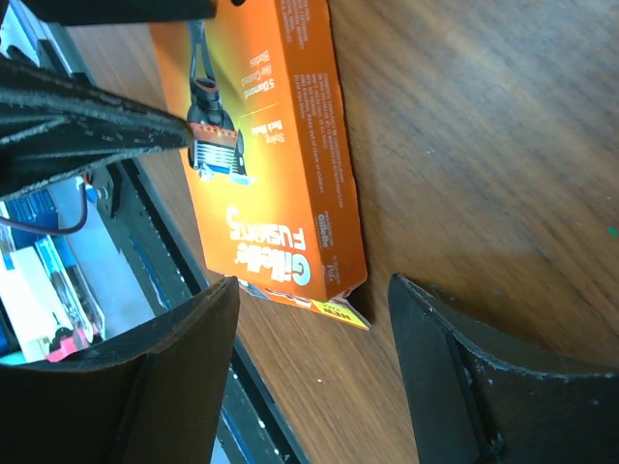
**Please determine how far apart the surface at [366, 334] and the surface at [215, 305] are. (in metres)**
0.086 m

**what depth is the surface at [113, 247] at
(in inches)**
17.7 in

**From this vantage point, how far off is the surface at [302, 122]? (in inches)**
5.2 in

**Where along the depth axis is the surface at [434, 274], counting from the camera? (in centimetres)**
13.7 cm

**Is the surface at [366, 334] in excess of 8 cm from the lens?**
yep

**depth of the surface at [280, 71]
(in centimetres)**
12.9 cm

